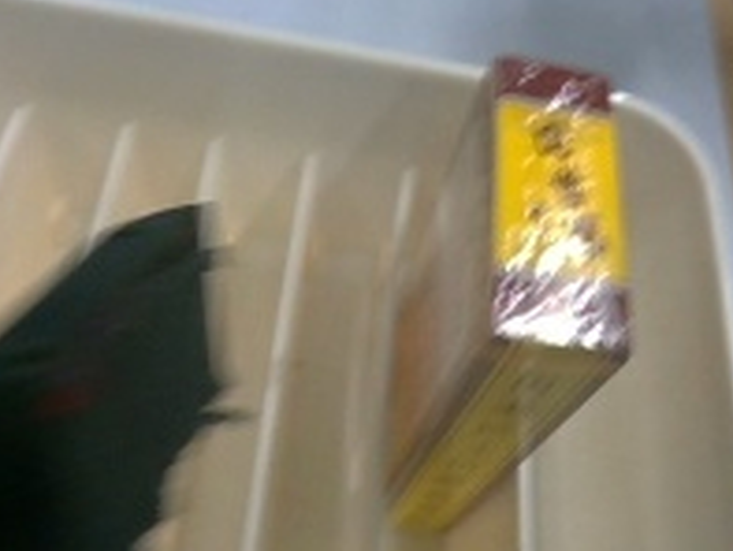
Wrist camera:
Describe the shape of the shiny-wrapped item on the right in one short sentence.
It is a long, narrow rectangular box with flat sides.
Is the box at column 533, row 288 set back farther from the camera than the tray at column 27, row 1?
Nope.
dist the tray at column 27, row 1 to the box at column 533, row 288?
About 5.4 inches.
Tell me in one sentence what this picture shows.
A blurry close-up shows a yellow and dark red box in shiny clear wrap in a pale ribbed bin, with a dark object on the left.
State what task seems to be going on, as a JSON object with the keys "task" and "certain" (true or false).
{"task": "picking up or placing a packaged item in a bin", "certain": false}
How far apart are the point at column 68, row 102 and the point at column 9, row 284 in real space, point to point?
About 1.9 inches.
